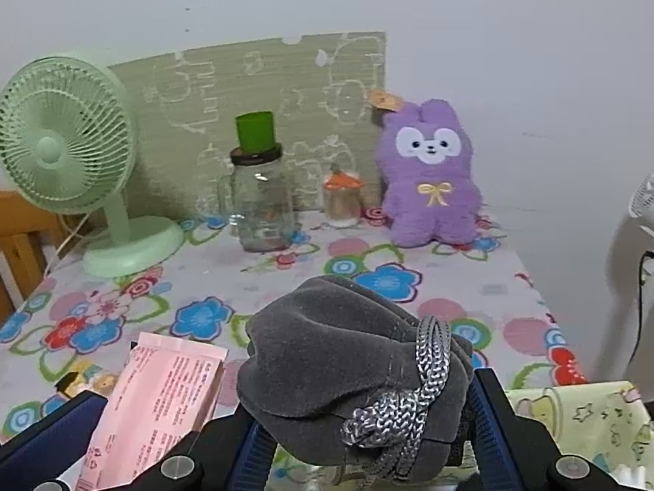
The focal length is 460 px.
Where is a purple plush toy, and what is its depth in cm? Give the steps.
Pixel: (424, 149)
Edge pixels: (385, 180), (470, 168)
Apparent size = sqrt((470 - 385)**2 + (180 - 168)**2) = 86 px
Real size ~ 12.0 cm
Distance = focal length * real size / apparent size = 460 * 12.0 / 86 = 64.2 cm
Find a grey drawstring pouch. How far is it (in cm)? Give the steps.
Pixel: (334, 350)
Edge pixels: (249, 352), (464, 404)
Apparent size = sqrt((464 - 249)**2 + (404 - 352)**2) = 221 px
Real size ~ 4.8 cm
Distance = focal length * real size / apparent size = 460 * 4.8 / 221 = 10.0 cm
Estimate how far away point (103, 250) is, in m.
0.609
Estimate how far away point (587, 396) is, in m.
0.249
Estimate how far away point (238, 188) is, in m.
0.581
